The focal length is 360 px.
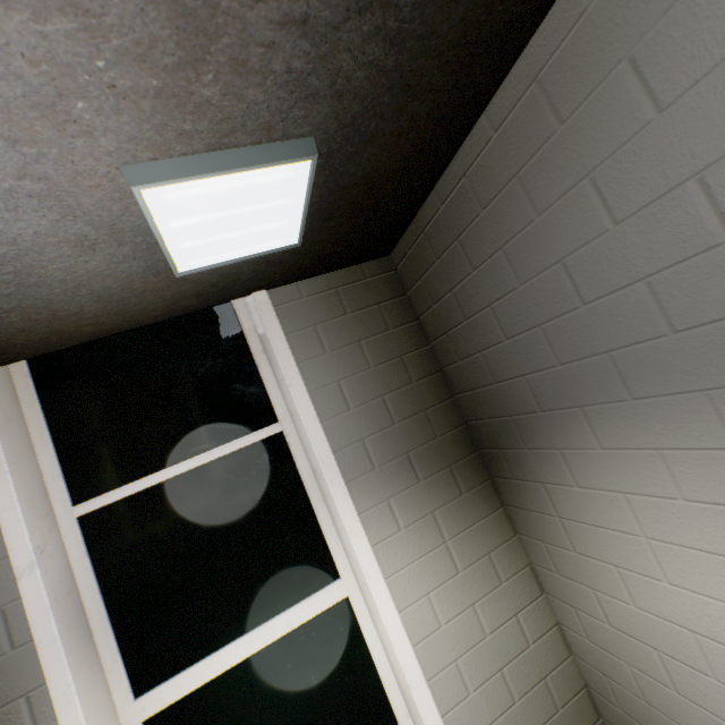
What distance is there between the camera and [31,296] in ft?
4.00

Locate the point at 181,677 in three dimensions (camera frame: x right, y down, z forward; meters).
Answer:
(-0.81, 1.42, 1.63)

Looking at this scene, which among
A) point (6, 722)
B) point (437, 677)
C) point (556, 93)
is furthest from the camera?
point (437, 677)

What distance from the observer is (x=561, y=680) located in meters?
1.90

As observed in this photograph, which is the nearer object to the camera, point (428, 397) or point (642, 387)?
point (642, 387)

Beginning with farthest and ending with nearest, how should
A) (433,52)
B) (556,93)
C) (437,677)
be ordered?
1. (437,677)
2. (556,93)
3. (433,52)

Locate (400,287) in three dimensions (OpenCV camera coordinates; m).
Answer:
(0.23, -0.45, 2.19)

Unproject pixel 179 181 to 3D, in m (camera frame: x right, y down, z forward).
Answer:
(-0.47, -0.47, 0.94)

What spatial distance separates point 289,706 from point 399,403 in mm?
1543

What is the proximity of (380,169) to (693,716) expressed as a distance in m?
2.36

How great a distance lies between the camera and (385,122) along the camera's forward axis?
113 cm

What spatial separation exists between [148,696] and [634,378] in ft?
7.59

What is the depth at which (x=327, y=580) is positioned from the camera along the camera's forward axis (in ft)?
6.22

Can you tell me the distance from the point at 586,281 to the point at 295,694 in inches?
87.0

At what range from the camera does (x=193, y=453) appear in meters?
1.87

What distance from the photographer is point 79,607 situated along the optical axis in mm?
1569

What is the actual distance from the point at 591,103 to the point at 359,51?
627 mm

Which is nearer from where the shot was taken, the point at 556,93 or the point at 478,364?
the point at 556,93

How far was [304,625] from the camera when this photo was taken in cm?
182

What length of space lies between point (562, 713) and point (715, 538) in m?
1.52

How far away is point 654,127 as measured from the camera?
0.87 meters

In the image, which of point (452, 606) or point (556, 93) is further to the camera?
point (452, 606)

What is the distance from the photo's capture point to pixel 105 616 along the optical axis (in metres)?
1.61
